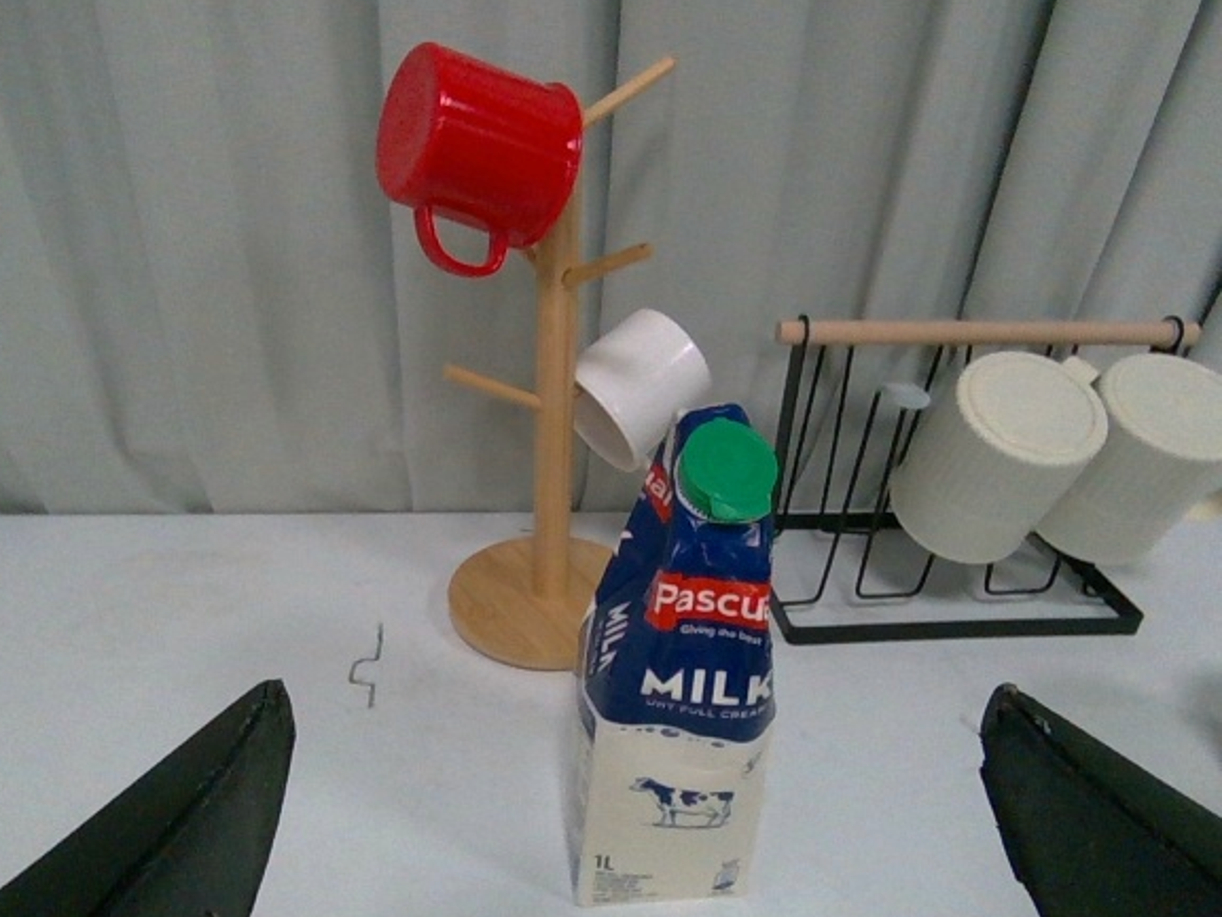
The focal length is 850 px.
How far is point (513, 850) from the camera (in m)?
0.380
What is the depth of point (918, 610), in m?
0.532
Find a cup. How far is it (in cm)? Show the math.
Location: (481, 140)
Endpoints: (439, 266), (502, 71)
Span in pixels = sqrt((502 - 439)^2 + (266 - 71)^2) = 205 px
Physical span: about 8.4 cm
Distance = focal length * physical span / span in pixels = 850 * 8.4 / 205 = 34.8 cm
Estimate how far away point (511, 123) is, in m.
0.349
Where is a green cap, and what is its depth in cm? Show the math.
Location: (725, 469)
Endpoints: (678, 460), (775, 482)
Span in pixels = sqrt((775 - 678)^2 + (482 - 460)^2) = 99 px
Physical span: about 3.0 cm
Distance = focal length * physical span / span in pixels = 850 * 3.0 / 99 = 25.8 cm
